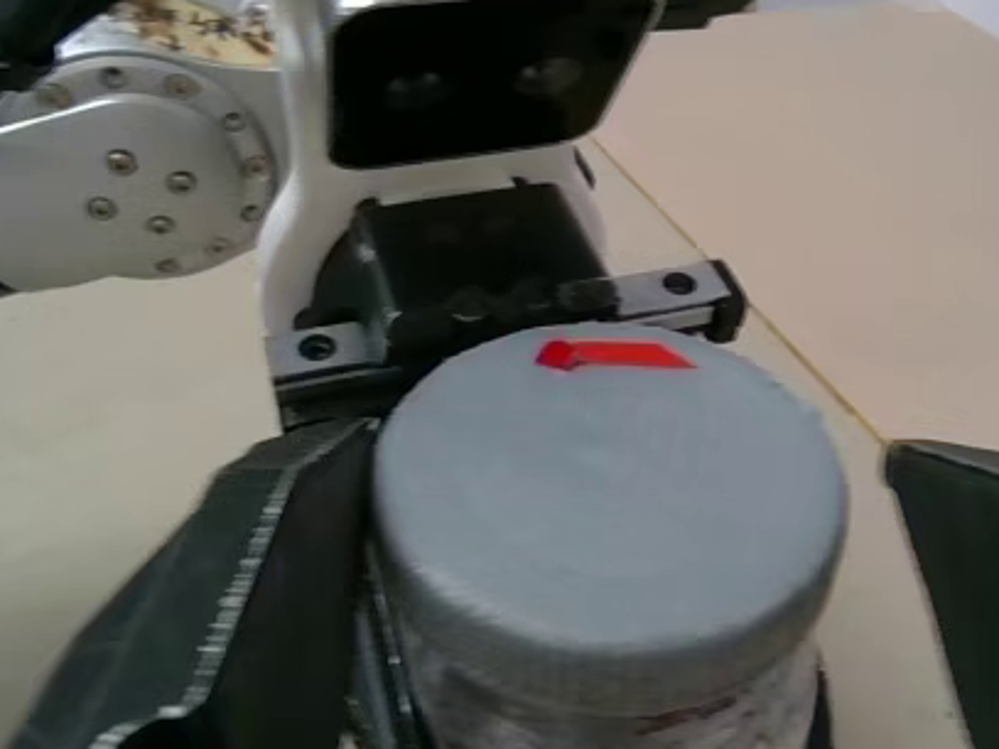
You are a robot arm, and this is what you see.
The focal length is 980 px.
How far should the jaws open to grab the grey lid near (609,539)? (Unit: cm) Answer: 4.5 cm
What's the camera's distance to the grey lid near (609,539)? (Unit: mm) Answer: 90 mm
